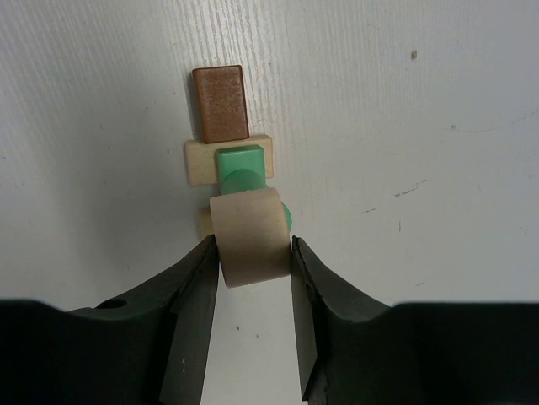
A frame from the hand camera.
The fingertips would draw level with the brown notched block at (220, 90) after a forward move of 98 millimetres.
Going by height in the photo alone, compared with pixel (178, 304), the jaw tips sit higher.
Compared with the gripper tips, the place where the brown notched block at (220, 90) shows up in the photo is higher.
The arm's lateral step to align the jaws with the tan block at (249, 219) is 2 millimetres left.
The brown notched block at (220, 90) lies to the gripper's left.
